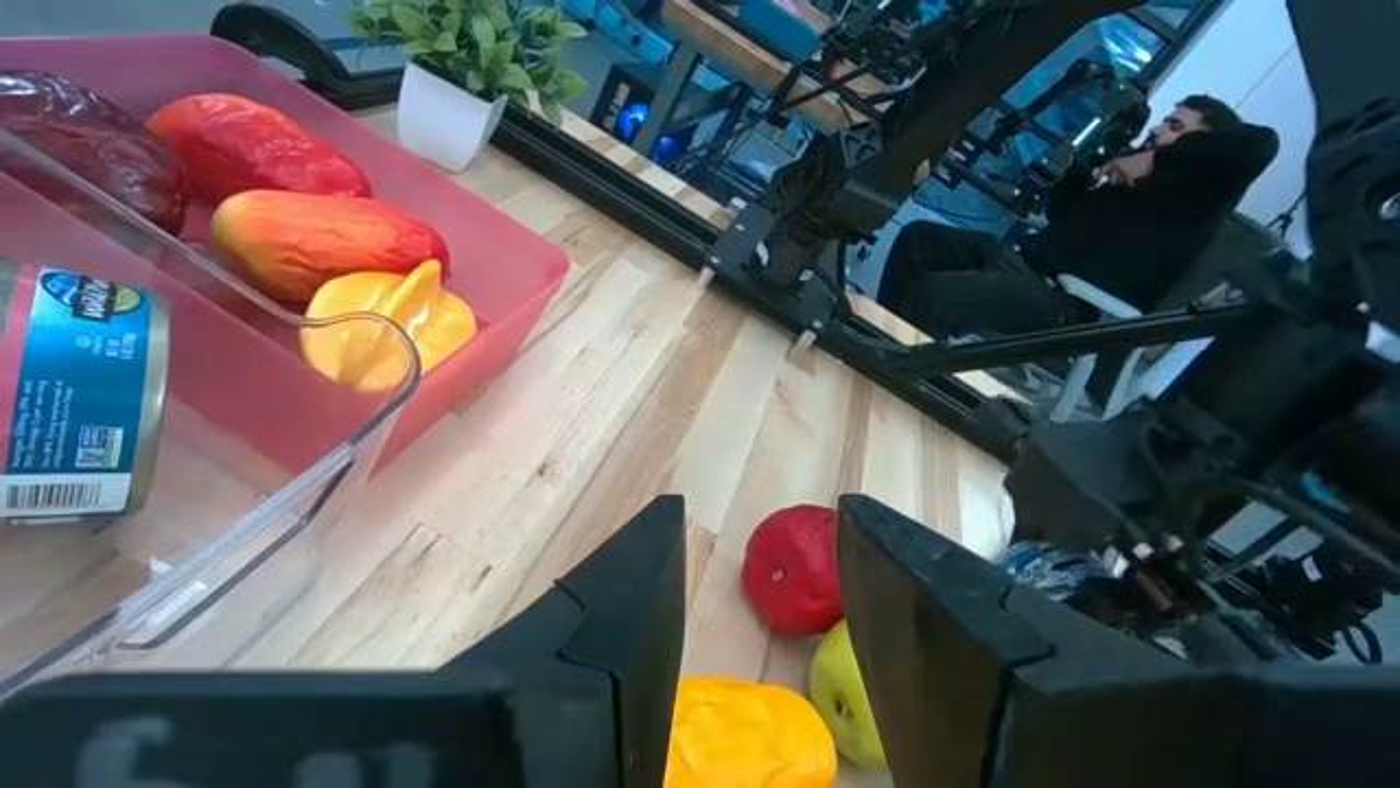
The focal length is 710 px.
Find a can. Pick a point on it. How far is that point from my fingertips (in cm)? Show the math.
Where the fingertips would meet: pixel (770, 525), depth ≈ 11.0 cm
Can: pixel (84, 340), depth ≈ 20.9 cm
Ahead = object depth - fingertip depth = 20.9 - 11.0 = 9.9 cm
Right of the fingertips ≈ -19.5 cm
Down from the fingertips ≈ -3.7 cm
Straight-line distance = √(ahead² + right² + down²) = √(9.9² + (-19.5)² + (-3.7)²) = 22.2 cm
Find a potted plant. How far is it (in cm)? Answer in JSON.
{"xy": [477, 42], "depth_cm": 47.8}
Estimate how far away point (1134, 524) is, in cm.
28.4
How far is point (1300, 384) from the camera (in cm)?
27.8
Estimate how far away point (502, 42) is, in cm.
48.7
